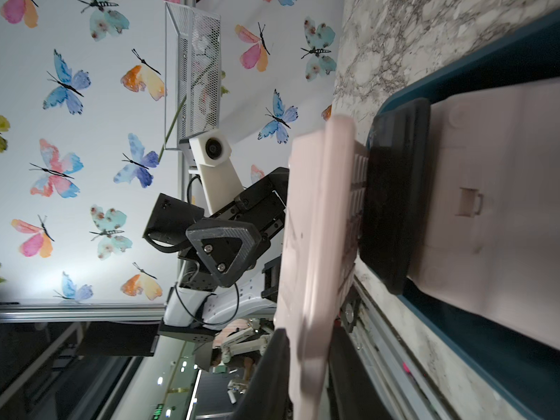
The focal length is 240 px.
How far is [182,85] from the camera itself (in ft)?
2.025

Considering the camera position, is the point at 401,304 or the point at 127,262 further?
the point at 127,262

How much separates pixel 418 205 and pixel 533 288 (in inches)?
2.50

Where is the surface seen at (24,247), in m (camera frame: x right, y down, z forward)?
(-0.701, 0.096, 0.729)

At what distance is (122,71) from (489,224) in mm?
836

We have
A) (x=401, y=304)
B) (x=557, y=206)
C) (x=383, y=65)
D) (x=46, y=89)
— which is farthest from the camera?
(x=46, y=89)

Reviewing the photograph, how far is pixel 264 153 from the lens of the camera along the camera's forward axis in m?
0.721

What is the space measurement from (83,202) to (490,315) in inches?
35.49

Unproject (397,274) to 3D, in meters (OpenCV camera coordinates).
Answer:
(0.076, 0.039, 0.146)

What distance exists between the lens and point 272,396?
6.5 centimetres

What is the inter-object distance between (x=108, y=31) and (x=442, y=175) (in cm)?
84.1

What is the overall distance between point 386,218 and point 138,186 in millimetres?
745

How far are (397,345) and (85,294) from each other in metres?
0.859

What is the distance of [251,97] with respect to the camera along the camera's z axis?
2.262ft

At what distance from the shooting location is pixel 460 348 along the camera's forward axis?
0.128 meters

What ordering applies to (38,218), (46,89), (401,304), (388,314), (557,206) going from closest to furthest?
(557,206) < (401,304) < (388,314) < (46,89) < (38,218)

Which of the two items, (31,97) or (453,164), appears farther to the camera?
(31,97)

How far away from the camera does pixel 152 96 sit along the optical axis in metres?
0.680

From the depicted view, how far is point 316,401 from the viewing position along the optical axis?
3.31 inches

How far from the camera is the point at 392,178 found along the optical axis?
14.8 cm

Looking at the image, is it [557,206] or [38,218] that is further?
[38,218]

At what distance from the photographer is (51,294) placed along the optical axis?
748 millimetres

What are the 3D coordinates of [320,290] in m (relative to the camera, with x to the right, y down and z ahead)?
(0.015, 0.027, 0.084)
